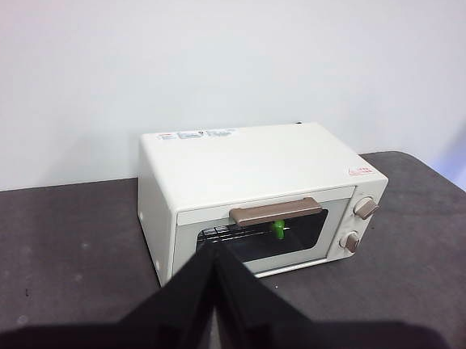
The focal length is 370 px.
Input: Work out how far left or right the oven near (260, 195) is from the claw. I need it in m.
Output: 0.064 m right, approximately.
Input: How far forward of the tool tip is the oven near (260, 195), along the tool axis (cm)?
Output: 36.3 cm or so.
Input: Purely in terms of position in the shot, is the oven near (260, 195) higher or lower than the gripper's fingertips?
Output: The oven near (260, 195) is higher in the shot.
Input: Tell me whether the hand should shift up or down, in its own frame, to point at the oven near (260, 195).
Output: Move the gripper down.
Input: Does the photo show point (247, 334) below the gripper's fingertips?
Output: Yes.
